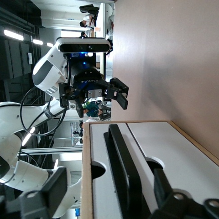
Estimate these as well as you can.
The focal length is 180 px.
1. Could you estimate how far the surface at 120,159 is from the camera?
approx. 19.7 centimetres
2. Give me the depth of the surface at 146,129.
approx. 35.1 centimetres
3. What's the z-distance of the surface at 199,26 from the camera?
approx. 29.6 centimetres
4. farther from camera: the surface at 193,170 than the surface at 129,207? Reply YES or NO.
YES
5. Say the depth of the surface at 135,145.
approx. 29.0 centimetres
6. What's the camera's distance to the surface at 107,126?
approx. 36.5 centimetres
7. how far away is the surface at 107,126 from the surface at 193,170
approx. 18.7 centimetres
